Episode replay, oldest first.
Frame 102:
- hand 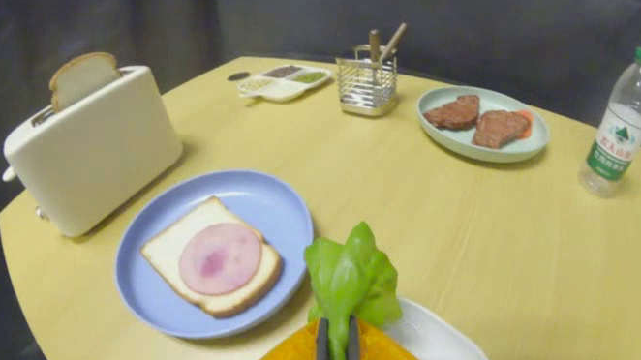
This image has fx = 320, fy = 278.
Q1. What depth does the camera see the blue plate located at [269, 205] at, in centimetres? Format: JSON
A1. {"value_cm": 33.6}

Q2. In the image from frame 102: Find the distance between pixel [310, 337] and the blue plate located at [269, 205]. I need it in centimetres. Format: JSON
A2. {"value_cm": 22.4}

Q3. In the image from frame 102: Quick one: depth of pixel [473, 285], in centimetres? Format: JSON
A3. {"value_cm": 24.6}

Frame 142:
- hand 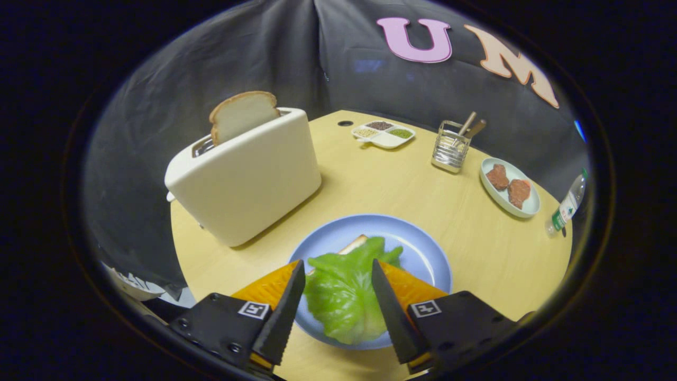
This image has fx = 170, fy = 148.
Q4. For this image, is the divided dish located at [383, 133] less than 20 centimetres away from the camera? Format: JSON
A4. {"value": false}

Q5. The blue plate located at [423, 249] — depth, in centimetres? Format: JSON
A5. {"value_cm": 20.7}

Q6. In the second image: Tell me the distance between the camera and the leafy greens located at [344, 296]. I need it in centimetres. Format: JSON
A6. {"value_cm": 13.1}

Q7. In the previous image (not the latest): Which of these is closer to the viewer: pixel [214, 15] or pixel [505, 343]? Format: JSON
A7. {"value": "pixel [505, 343]"}

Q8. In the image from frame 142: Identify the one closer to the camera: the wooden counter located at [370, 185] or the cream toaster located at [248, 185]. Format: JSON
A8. {"value": "cream toaster"}

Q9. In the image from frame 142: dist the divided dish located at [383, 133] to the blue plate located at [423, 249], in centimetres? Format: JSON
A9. {"value_cm": 37.0}

